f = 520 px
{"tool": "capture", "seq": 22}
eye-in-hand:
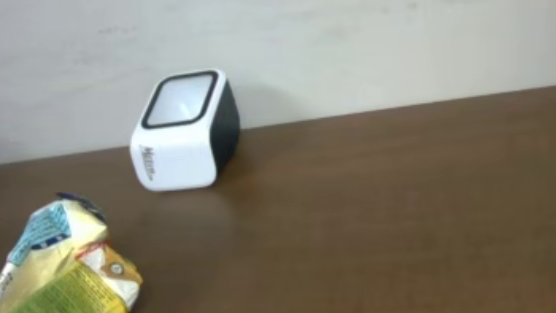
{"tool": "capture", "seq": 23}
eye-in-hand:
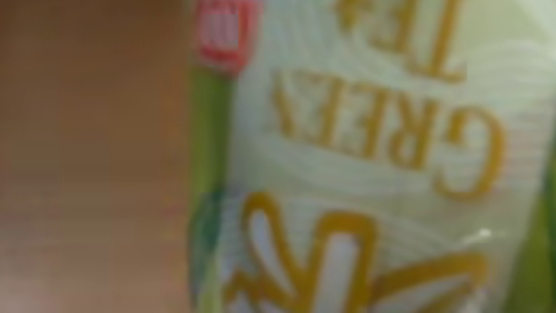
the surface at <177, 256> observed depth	0.281 m
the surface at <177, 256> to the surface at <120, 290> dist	0.040 m
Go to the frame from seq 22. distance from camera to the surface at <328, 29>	0.596 m
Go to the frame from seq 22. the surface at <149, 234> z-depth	0.501 m
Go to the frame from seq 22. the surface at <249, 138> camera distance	0.642 m
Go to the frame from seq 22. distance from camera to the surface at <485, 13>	0.547 m
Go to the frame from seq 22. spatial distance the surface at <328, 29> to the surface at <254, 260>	0.297 m
